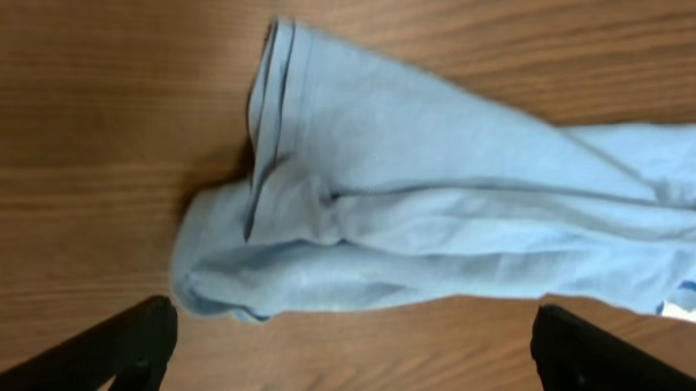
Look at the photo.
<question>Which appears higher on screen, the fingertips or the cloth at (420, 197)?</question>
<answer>The cloth at (420, 197)</answer>
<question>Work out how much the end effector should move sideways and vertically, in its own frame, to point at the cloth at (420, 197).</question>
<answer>Right 40 mm, down 35 mm</answer>
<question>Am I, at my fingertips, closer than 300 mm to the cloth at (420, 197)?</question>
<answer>Yes</answer>
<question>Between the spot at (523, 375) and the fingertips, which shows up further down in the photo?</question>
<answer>The spot at (523, 375)</answer>
